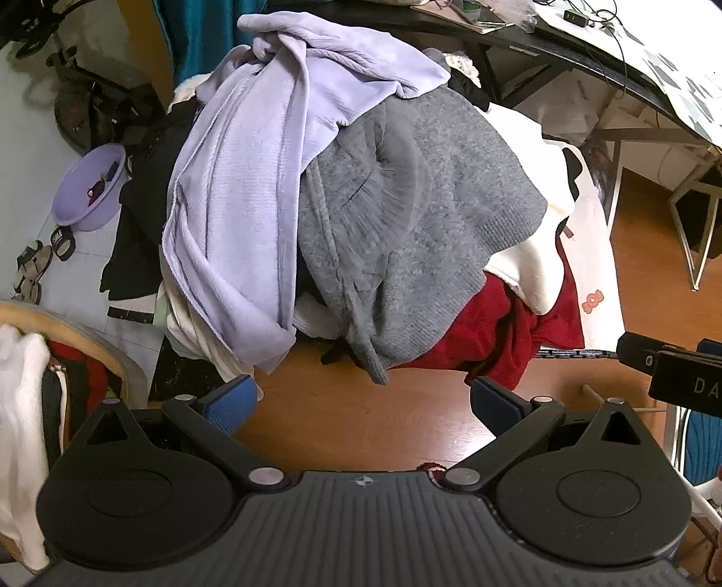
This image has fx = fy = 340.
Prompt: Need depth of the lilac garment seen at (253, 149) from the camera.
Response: roughly 297 mm

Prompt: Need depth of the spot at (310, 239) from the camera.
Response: roughly 331 mm

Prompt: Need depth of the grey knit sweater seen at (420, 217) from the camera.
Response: roughly 332 mm

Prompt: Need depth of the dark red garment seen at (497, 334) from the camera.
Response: roughly 482 mm

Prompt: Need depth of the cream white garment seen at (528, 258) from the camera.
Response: roughly 406 mm

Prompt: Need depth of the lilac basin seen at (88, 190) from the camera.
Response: roughly 1138 mm

